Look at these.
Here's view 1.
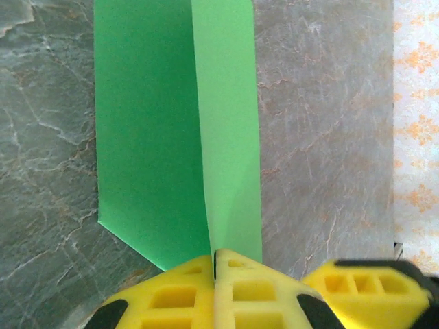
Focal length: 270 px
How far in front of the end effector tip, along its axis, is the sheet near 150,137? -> about 20 mm
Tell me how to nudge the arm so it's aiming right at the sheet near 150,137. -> left 25 mm, up 39 mm
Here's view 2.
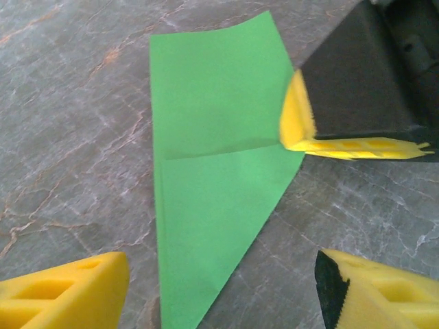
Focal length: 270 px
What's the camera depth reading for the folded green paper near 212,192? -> about 155 mm
